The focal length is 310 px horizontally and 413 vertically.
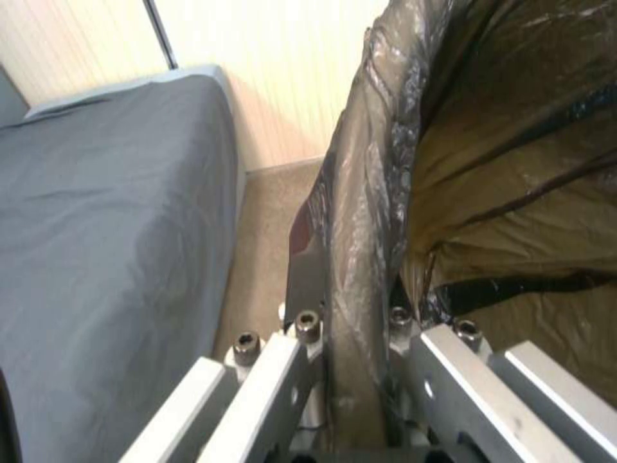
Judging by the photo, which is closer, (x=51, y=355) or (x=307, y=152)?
(x=51, y=355)

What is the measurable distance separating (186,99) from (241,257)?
0.993 feet

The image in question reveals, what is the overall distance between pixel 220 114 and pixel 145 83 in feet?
0.72

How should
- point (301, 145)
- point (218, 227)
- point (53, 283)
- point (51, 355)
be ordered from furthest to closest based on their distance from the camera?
1. point (301, 145)
2. point (218, 227)
3. point (53, 283)
4. point (51, 355)

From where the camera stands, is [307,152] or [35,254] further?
[307,152]

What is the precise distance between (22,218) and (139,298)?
0.29 metres

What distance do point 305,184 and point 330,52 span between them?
278 mm

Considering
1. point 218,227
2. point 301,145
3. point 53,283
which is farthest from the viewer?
point 301,145

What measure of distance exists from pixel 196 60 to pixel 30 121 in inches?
16.45

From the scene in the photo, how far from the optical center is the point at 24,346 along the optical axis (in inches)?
13.42

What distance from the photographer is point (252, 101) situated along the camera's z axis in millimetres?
841

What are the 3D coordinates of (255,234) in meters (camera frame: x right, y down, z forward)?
(-0.135, -0.007, 0.831)

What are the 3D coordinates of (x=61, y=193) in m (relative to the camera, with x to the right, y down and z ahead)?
(-0.413, -0.057, 0.523)

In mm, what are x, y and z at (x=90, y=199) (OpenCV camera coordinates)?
(-343, -47, 494)

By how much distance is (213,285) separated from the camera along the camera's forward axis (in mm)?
554

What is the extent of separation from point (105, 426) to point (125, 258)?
154mm

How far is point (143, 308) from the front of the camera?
1.249 ft

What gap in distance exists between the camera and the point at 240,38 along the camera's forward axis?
2.452ft

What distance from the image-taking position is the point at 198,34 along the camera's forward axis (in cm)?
74.3

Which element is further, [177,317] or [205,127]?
[205,127]

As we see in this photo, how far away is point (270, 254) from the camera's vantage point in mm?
778

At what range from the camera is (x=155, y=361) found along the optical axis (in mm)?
382

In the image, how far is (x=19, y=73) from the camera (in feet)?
2.64
